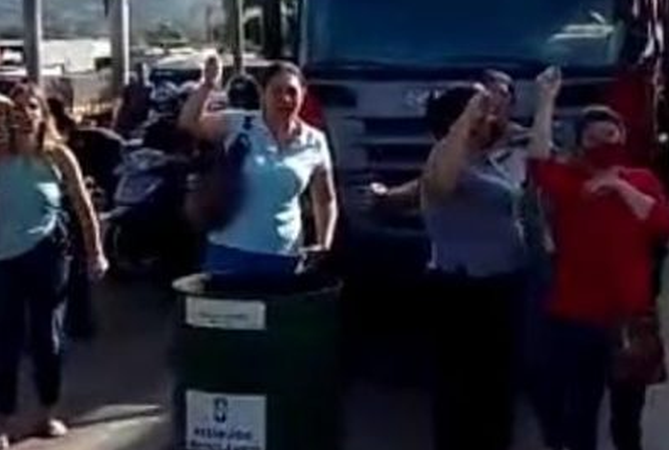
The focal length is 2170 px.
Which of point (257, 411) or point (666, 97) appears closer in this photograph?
point (257, 411)

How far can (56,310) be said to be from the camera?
1031 cm

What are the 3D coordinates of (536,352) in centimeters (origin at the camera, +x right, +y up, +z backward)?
(86, -55, -932)

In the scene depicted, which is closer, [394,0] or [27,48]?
[394,0]

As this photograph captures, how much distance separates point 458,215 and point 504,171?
35 cm

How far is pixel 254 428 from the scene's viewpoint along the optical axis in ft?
26.0

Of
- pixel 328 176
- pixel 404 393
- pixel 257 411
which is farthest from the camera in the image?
pixel 404 393

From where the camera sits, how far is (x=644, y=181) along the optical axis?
8.48 m

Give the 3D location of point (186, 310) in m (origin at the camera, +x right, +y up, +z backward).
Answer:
(-0.54, -0.31, -8.05)

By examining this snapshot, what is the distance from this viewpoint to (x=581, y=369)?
27.9ft

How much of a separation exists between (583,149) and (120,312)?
27.0 feet

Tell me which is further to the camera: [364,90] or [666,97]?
[666,97]

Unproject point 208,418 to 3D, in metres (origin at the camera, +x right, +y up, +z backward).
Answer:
(-0.46, -0.71, -8.01)

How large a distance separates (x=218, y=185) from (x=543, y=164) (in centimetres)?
157

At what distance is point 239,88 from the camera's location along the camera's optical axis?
13024 mm

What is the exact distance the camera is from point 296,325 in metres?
7.95

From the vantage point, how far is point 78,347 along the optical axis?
1423 centimetres

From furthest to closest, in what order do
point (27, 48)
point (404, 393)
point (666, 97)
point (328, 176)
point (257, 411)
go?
point (27, 48) → point (666, 97) → point (404, 393) → point (328, 176) → point (257, 411)

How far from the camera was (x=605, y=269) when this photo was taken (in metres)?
8.39

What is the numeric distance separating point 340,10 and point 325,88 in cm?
63

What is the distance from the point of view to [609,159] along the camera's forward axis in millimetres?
8491

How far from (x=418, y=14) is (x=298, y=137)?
4.08 metres

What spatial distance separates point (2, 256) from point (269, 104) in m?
1.60
